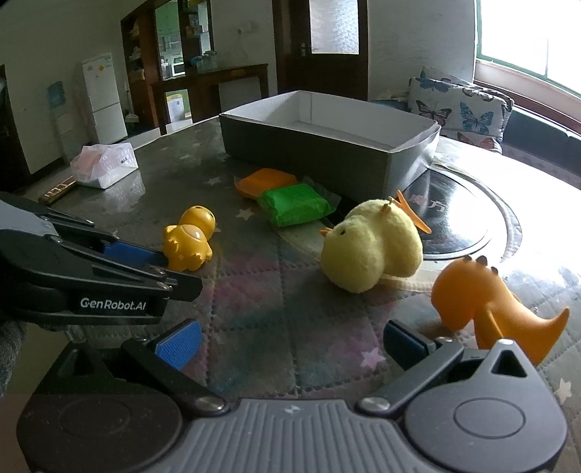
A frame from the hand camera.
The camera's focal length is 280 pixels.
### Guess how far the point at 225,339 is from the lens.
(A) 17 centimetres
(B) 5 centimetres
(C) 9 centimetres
(A)

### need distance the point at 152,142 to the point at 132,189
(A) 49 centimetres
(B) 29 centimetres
(B)

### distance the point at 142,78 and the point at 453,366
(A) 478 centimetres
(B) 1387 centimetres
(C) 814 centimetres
(A)

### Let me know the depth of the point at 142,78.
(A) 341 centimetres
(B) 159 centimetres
(A)

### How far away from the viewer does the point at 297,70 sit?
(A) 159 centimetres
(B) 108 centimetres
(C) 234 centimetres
(C)

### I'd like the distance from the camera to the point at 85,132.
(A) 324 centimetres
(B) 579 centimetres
(A)

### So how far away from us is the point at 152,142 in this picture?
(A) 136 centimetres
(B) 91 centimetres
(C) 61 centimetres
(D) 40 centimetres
(C)

